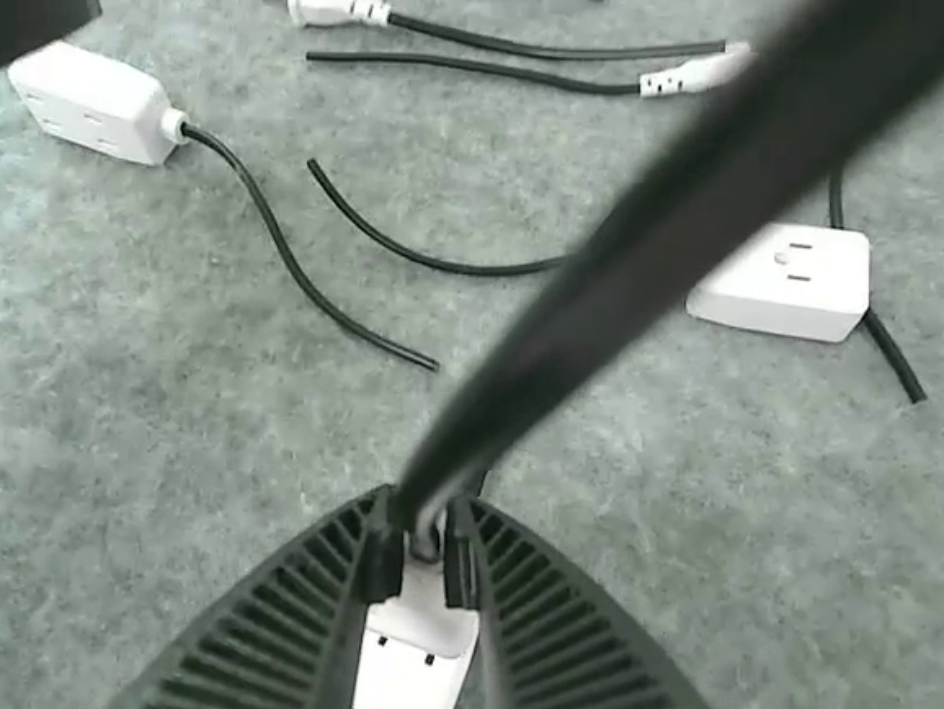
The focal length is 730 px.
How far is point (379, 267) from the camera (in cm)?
24.8
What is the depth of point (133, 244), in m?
0.25
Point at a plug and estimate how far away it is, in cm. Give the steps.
Pixel: (89, 98)
Opposite edges: (83, 146), (112, 61)
Size in the image = √((112 − 83)² + (146 − 61)²) = 90 px
Physical size ≈ 3.1 cm
Depth = focal length × physical size / size in the image = 730 × 3.1 / 90 = 25.1 cm
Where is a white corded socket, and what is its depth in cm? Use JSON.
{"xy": [796, 281], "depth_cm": 22.0}
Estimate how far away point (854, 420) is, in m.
0.22
